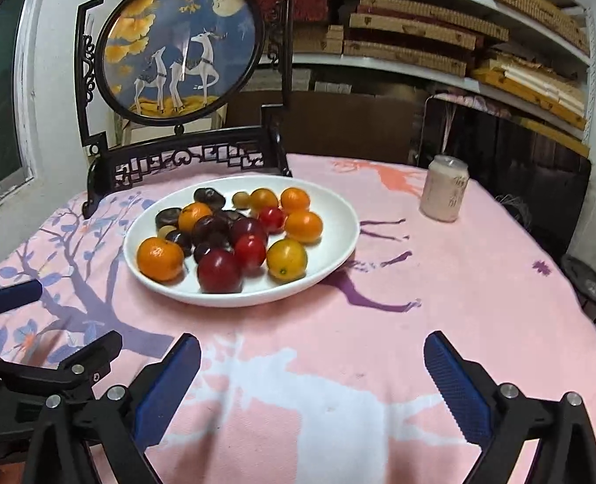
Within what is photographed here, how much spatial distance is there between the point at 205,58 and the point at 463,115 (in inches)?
38.20

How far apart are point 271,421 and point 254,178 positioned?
1.078 feet

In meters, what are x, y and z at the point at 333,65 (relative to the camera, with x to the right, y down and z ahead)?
(0.146, -0.801, 1.023)

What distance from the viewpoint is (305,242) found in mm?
286

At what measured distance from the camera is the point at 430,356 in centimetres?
9.9

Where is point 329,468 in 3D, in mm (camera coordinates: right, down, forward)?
(16, 129, 113)

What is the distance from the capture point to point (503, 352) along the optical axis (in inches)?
6.55

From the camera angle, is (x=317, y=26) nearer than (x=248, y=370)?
No

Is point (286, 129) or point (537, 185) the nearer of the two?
point (286, 129)

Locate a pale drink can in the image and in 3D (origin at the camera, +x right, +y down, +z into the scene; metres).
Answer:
(445, 189), at (0.210, -0.078, 0.341)

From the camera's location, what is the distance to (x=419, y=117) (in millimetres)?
963

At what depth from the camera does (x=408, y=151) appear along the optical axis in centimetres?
104.2

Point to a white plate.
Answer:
(340, 253)

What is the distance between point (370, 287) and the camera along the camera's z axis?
0.803ft

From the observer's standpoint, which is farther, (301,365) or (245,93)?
(245,93)

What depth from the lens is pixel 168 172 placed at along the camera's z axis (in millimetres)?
509

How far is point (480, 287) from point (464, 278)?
0.023m

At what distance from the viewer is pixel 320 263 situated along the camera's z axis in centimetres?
26.3

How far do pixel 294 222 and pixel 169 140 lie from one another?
317 mm
